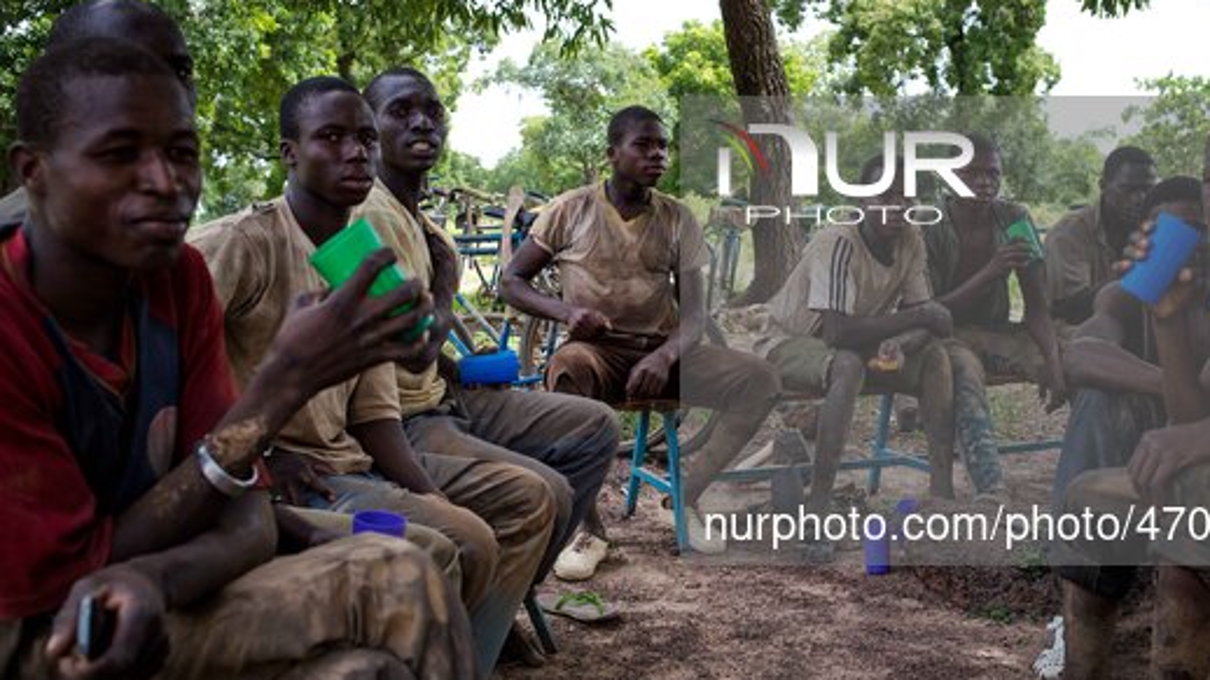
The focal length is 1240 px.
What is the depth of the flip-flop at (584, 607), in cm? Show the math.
Edges: (537, 597), (621, 614)
Real size ~ 29.6 cm
Size in the image = sqrt((621 - 537)**2 + (614 - 597)**2) = 86 px
Distance from the camera = focal length * real size / size in the image = 1240 * 29.6 / 86 = 426.8 cm
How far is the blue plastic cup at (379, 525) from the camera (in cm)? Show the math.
Edges: (351, 521), (407, 526)
Real size ~ 11.1 cm
Size in the image = sqrt((407 - 351)**2 + (526 - 521)**2) = 56 px
Distance from the camera = focal length * real size / size in the image = 1240 * 11.1 / 56 = 245.8 cm
